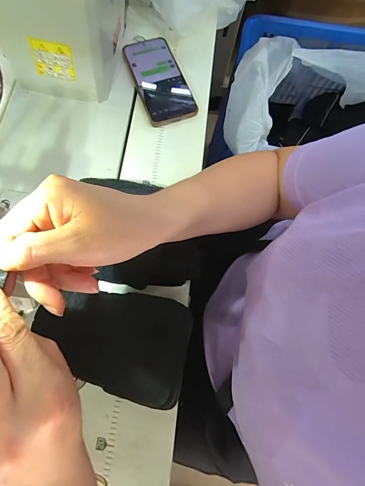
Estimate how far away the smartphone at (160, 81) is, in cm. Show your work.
Edge pixels: (141, 41), (176, 121)
Actual size across the line of sight: about 13.9 cm
Size in pixels = sqrt((176 - 141)^2 + (121 - 41)^2) = 87 px
Focal length: about 290 px
Depth = focal length * actual size / size in pixels = 290 * 13.9 / 87 = 46.3 cm
